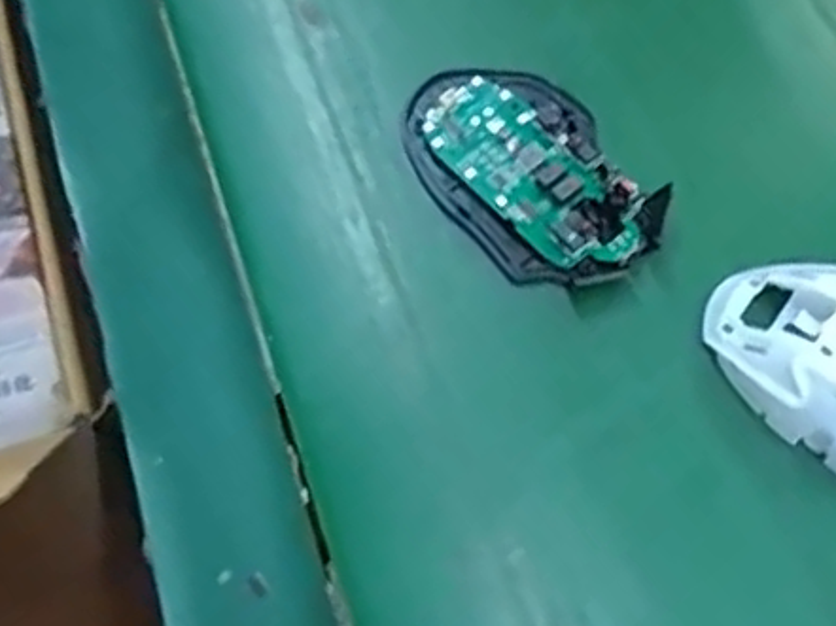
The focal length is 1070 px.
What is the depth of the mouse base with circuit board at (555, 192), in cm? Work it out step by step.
Opposite edges: (424, 82), (630, 269)
True size ≈ 11.0 cm
Size in the image = sqrt((630 - 424)^2 + (269 - 82)^2) = 278 px
Depth = focal length * true size / size in the image = 1070 * 11.0 / 278 = 42.3 cm
